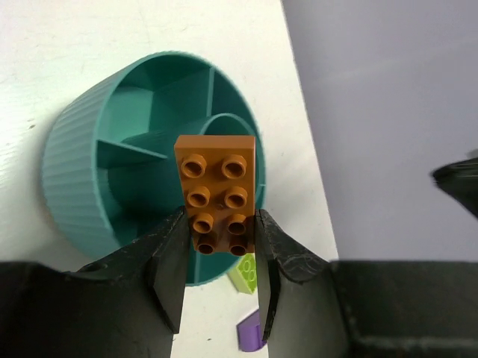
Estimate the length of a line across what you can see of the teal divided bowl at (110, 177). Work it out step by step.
Actual size ≈ 15.4 cm
Edges: (41, 183), (251, 116)
Size in the image = sqrt((251 - 41)^2 + (183 - 116)^2) = 220 px
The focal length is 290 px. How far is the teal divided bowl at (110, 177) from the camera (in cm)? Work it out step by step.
Depth = focal length * actual size / size in the image = 290 * 15.4 / 220 = 20.3 cm
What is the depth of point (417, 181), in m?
0.537
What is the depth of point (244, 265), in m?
0.340
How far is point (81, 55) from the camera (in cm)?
22.8
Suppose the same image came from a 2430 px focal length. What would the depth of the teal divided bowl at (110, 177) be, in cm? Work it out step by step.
Depth = focal length * actual size / size in the image = 2430 * 15.4 / 220 = 170.1 cm
